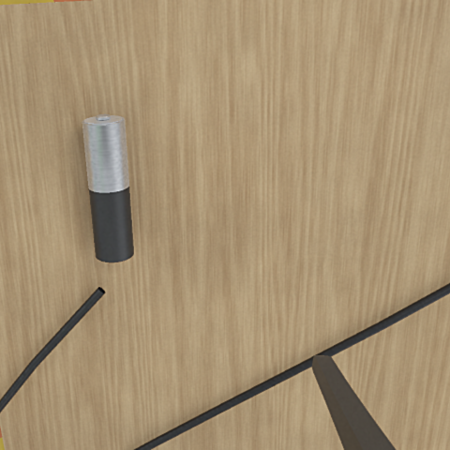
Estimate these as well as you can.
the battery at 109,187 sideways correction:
Left 1.0 centimeters
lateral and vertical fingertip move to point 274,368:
Right 5.6 centimeters, down 6.7 centimeters
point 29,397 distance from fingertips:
12.6 centimeters
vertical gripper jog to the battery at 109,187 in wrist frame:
Up 1.8 centimeters
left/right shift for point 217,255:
Right 3.0 centimeters
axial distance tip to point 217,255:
8.7 centimeters
